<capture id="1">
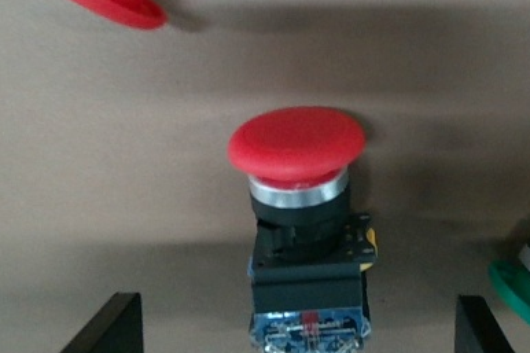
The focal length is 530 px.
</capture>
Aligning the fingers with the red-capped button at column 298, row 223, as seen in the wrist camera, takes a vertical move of 3.0 cm up.
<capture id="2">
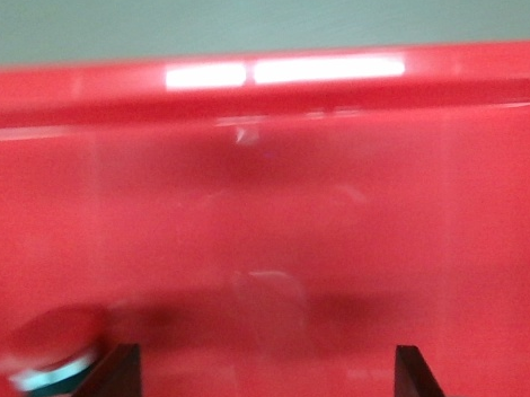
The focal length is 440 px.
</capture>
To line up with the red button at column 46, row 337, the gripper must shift left.
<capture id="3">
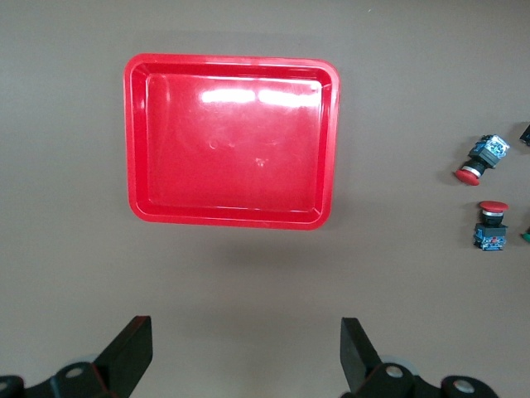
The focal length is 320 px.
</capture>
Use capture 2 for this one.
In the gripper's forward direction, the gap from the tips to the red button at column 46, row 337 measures 3.1 cm.
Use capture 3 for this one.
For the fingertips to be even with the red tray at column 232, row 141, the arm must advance 37.8 cm.
